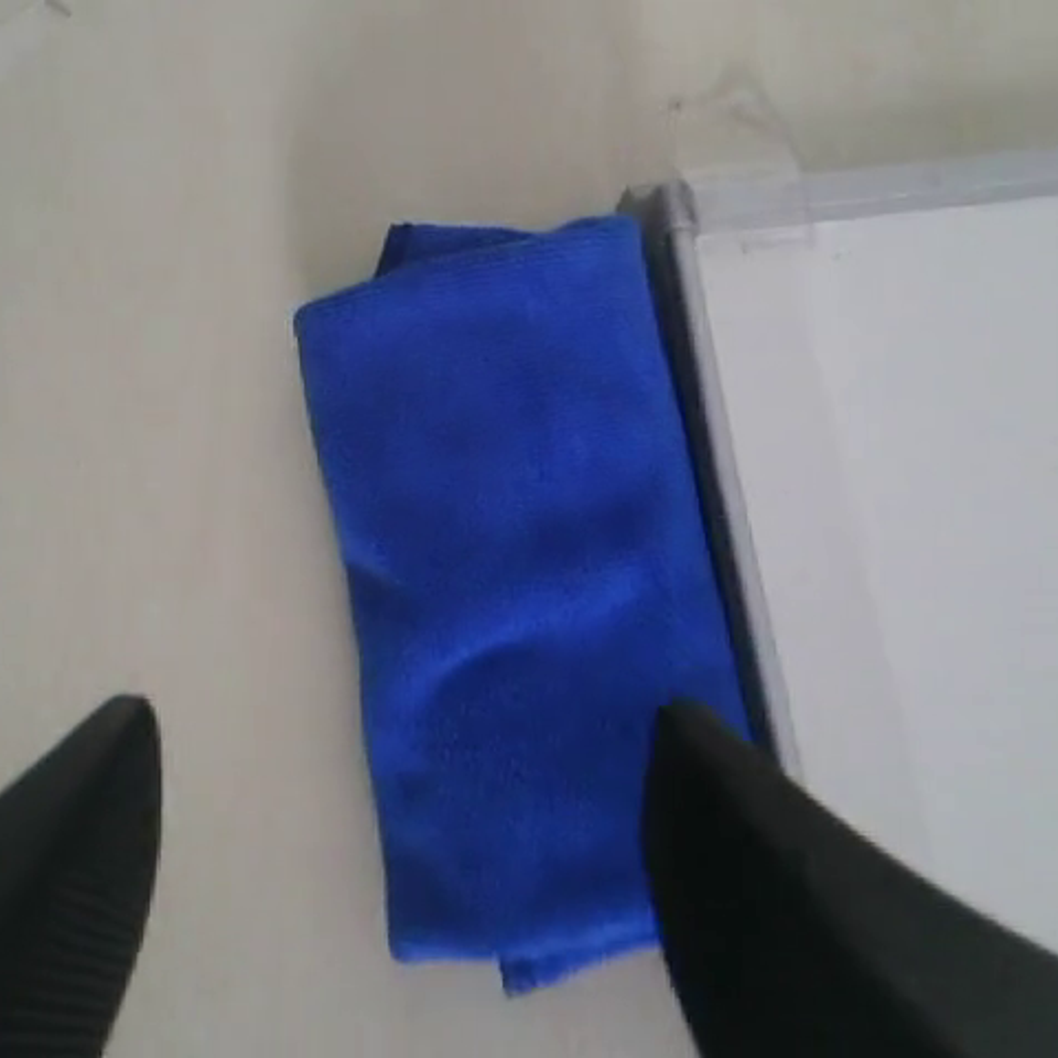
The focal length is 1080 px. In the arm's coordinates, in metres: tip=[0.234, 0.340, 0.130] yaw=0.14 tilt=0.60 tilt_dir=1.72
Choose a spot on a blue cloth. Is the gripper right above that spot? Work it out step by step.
Blue cloth: at (505, 457)
Spot straight below the gripper: (409, 764)
Error right in the picture ≈ 0.019 m
Error up in the picture ≈ 0.065 m
Picture right, in the arm's axes = (cos(yaw), sin(yaw)) = (cos(0.14), sin(0.14)) = (0.990, 0.140)
Picture up, in the arm's axes = (-sin(yaw), cos(yaw)) = (-0.140, 0.990)
Move = error right × picture right + error up × picture up = 0.019 × (0.990, 0.140) + 0.065 × (-0.140, 0.990) = (0.010, 0.067) m
New position = tip + move = (0.234, 0.340) + (0.010, 0.067) = (0.244, 0.407) m
Length of the move = √(0.010² + 0.067²) = 0.068 m
Lined up (within 0.02 m)? 0.068 ≥ 0.02, so no
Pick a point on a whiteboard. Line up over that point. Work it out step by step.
Whiteboard: at (913, 331)
Spot straight below the gripper: (409, 764)
Error right in the picture ≈ 0.125 m
Error up in the picture ≈ 0.109 m
Picture right, in the arm's axes = (cos(yaw), sin(yaw)) = (cos(0.14), sin(0.14)) = (0.990, 0.140)
Picture up, in the arm's axes = (-sin(yaw), cos(yaw)) = (-0.140, 0.990)
Move = error right × picture right + error up × picture up = 0.125 × (0.990, 0.140) + 0.109 × (-0.140, 0.990) = (0.108, 0.125) m
New position = tip + move = (0.234, 0.340) + (0.108, 0.125) = (0.342, 0.465) m
Length of the move = √(0.108² + 0.125²) = 0.165 m
Already lined up (within 0.02 m)? 0.165 ≥ 0.02, so no
